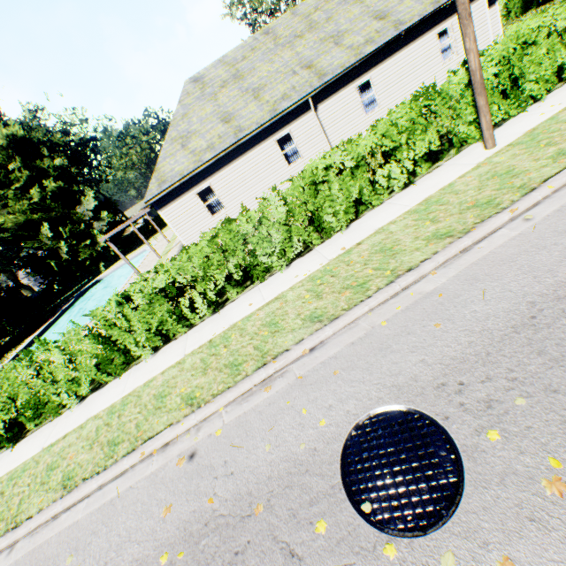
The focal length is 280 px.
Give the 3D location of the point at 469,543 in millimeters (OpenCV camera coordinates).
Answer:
(1371, 1918, 2084)

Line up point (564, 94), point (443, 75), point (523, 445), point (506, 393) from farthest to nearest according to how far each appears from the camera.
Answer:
point (443, 75)
point (564, 94)
point (506, 393)
point (523, 445)

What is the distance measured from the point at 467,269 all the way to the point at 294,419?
334 centimetres

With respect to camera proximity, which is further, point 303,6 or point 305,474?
point 303,6

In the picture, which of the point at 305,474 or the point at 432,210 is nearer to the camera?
the point at 305,474

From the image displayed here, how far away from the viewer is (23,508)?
513cm

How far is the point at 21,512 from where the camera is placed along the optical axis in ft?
16.6

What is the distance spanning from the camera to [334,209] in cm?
718

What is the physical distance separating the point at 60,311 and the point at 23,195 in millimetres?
16100

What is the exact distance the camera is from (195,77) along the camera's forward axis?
56.1ft

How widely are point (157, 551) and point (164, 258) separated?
721 inches

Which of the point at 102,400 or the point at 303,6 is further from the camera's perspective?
the point at 303,6

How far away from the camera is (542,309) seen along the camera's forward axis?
124 inches

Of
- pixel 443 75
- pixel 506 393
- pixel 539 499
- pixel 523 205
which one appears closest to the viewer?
pixel 539 499

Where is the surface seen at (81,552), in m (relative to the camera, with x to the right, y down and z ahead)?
(-2.74, 3.67, 3.85)

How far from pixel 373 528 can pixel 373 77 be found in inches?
719

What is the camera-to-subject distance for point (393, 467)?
2.72m

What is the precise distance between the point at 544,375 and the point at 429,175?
6054mm

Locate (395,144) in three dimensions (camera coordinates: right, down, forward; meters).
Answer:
(2.77, -3.40, 6.95)

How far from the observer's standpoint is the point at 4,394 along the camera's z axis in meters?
6.91

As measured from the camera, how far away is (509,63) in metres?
7.29

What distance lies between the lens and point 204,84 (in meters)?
16.6

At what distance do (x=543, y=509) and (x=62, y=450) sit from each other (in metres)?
7.96
